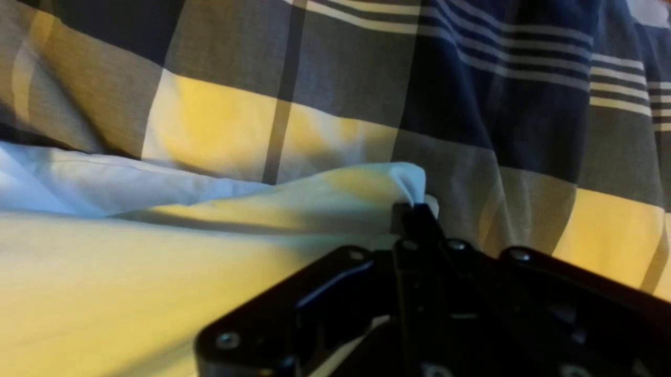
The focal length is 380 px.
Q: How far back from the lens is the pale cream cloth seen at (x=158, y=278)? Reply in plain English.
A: From the viewpoint of this photo, the pale cream cloth seen at (x=158, y=278) is 17.8 centimeters away.
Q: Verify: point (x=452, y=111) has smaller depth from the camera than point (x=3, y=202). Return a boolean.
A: False
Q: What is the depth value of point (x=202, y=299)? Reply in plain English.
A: The distance from the camera to point (x=202, y=299) comes out to 17.8 centimeters.
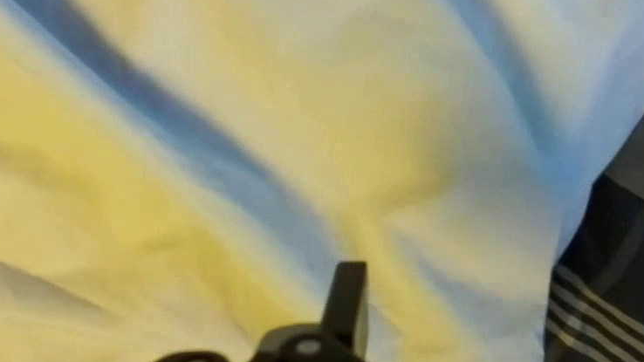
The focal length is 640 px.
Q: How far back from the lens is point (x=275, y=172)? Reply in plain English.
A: From the viewpoint of this photo, point (x=275, y=172) is 26.9 centimeters away.
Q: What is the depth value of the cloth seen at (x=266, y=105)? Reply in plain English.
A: The distance from the camera to the cloth seen at (x=266, y=105) comes out to 25.9 centimeters.
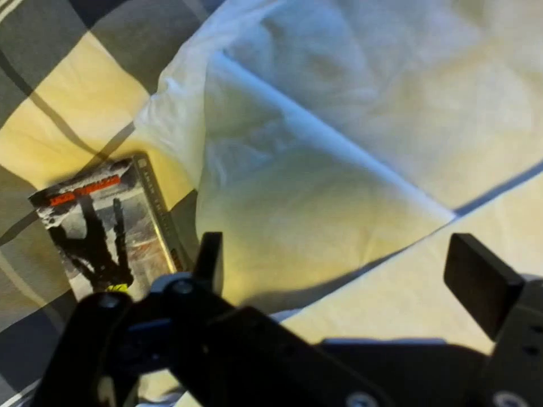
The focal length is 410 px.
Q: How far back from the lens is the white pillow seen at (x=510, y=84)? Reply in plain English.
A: From the viewpoint of this photo, the white pillow seen at (x=510, y=84) is 24.7 centimeters away.
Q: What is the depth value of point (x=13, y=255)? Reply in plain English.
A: The distance from the camera to point (x=13, y=255) comes out to 40.6 centimeters.
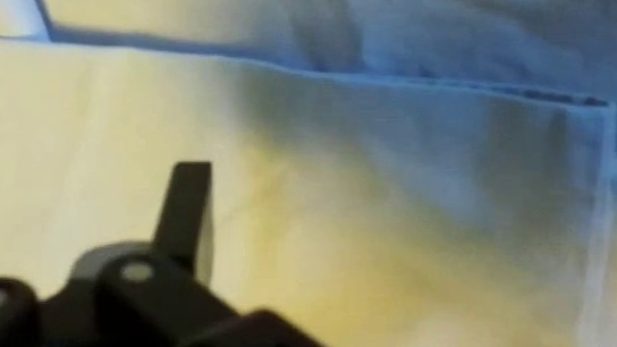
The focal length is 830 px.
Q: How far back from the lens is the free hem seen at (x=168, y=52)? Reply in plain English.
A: From the viewpoint of this photo, the free hem seen at (x=168, y=52) is 20.6 centimeters away.
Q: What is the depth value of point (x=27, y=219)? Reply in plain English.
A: The distance from the camera to point (x=27, y=219) comes out to 22.1 centimeters.
